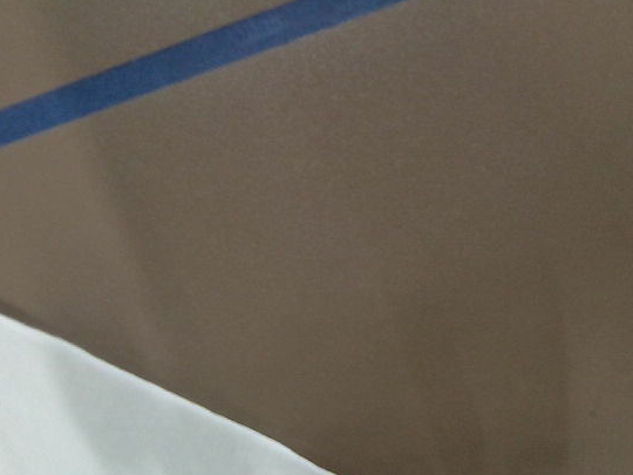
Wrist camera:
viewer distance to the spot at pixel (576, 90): 14.6 centimetres
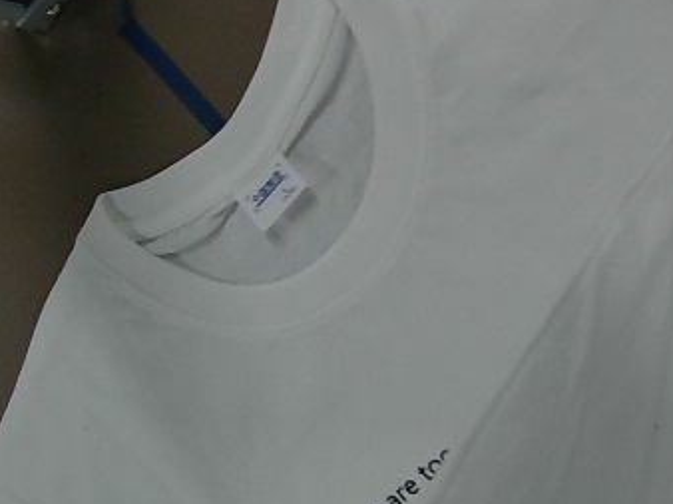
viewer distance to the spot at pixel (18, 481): 47.8 centimetres
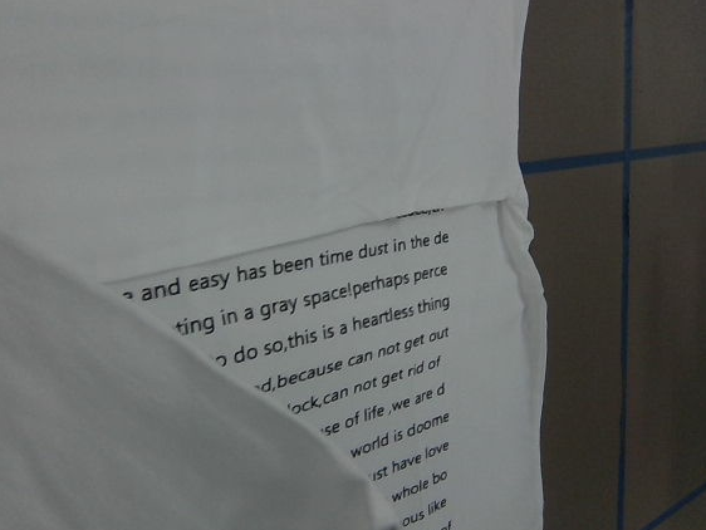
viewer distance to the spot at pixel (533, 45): 45.7 centimetres
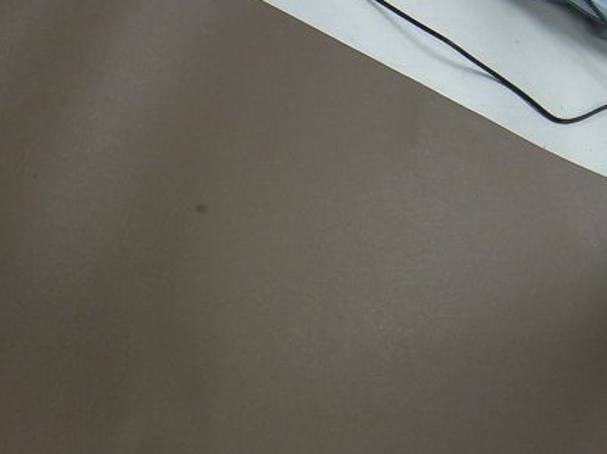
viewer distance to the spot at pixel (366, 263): 28.6 centimetres
